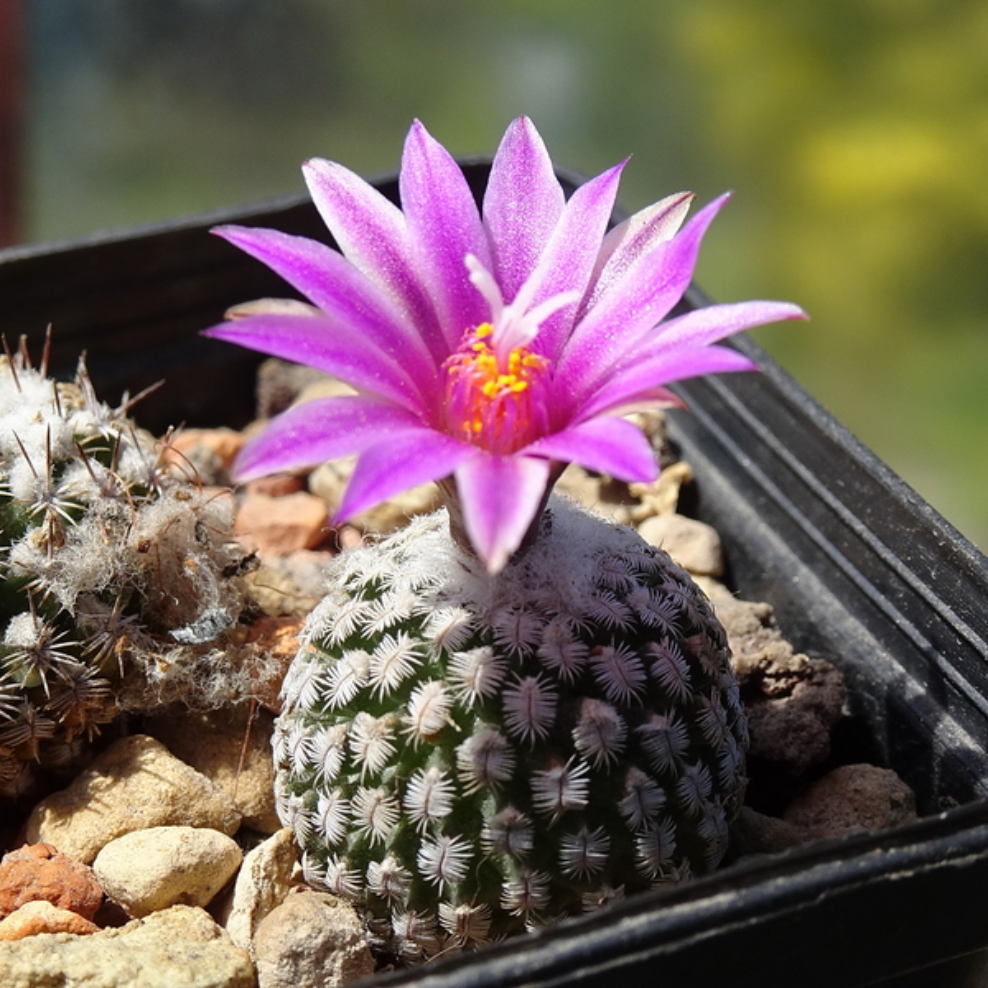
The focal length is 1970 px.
Could you tell me how long the cactus at (483, 626) is in the real world in inches?
1.6 inches
Could you tell me how long the pebble at (129, 799) is in the real world in inches?
0.4 inches
Does the pink flower stretch wider than 2 inches?
No
What's the actual width across the white woolly cactus at (506, 733) in inches?
0.9 inches
How broad is the cactus at (483, 626) in inches?
0.9 inches
please estimate depth for the cactus at (483, 626)
(in inches)
3.9 inches
